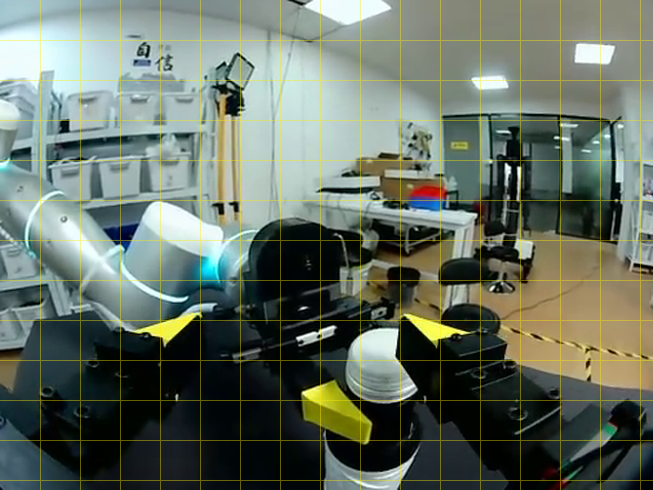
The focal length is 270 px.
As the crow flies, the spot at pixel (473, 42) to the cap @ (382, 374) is 352.8 cm.
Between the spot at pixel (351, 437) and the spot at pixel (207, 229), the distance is 28.0 cm.
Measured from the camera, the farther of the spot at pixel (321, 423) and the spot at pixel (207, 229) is the spot at pixel (207, 229).
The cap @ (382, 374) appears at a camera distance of 11.3 cm.
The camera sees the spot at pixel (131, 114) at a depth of 120.3 cm.
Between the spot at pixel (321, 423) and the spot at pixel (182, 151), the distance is 171.5 cm.
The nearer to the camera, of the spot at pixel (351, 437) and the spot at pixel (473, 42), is the spot at pixel (351, 437).
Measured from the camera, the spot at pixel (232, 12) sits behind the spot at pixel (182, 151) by 22.8 cm.
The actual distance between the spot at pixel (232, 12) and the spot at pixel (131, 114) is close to 142.9 cm.
